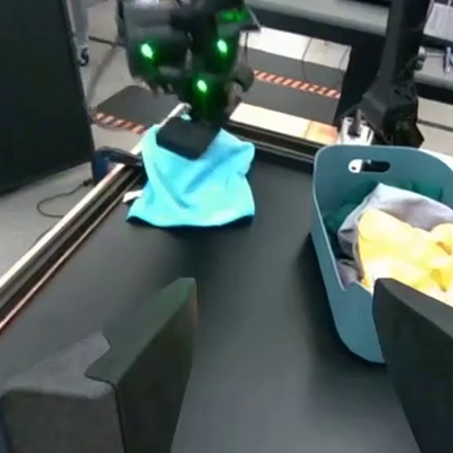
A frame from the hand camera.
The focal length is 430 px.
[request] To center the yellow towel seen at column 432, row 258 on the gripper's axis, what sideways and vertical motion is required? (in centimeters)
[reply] 18 to the right, 13 down
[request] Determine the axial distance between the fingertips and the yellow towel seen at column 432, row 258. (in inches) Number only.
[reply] 12
